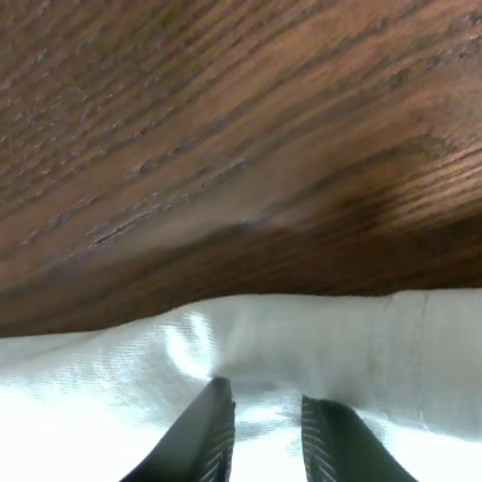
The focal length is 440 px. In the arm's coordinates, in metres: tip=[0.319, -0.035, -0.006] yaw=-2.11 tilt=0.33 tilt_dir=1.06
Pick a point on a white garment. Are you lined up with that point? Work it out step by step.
White garment: pixel (406, 362)
Spot straight below the gripper: (267, 398)
Gap right in the image ≈ 0.027 m
Gap up in the image ≈ 0.022 m
Image right, in the arm's axes = (cos(yaw), sin(yaw)) = (cos(-2.11), sin(-2.11)) = (-0.513, -0.858)
Image up, in the arm's axes = (-sin(yaw), cos(yaw)) = (0.858, -0.513)
Move = gap right × image right + gap up × image up = 0.027 × (-0.513, -0.858) + 0.022 × (0.858, -0.513) = (0.005, -0.034) m
New position = tip + move = (0.319, -0.035) + (0.005, -0.034) = (0.324, -0.069) m
Distance to move = √(0.005² + (-0.034)²) = 0.034 m
Lined up (within 0.02 m)? 0.034 ≥ 0.02, so no
